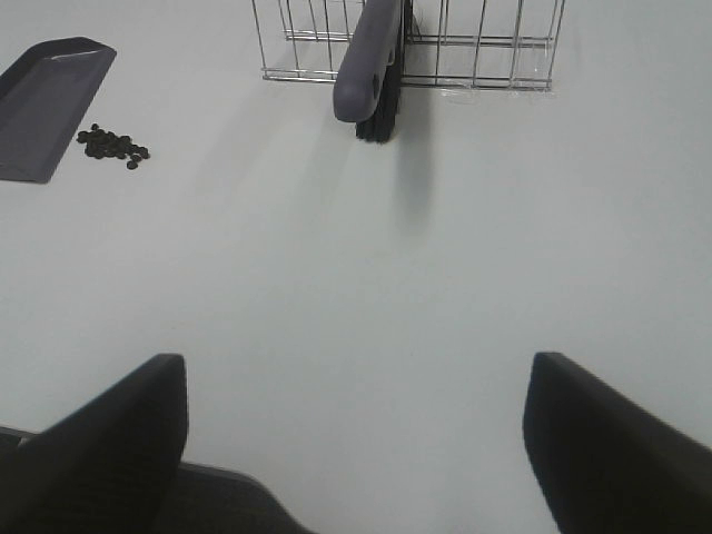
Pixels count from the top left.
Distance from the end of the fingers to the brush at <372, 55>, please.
The brush at <372, 55> sits 29.4 centimetres from the gripper's fingertips.

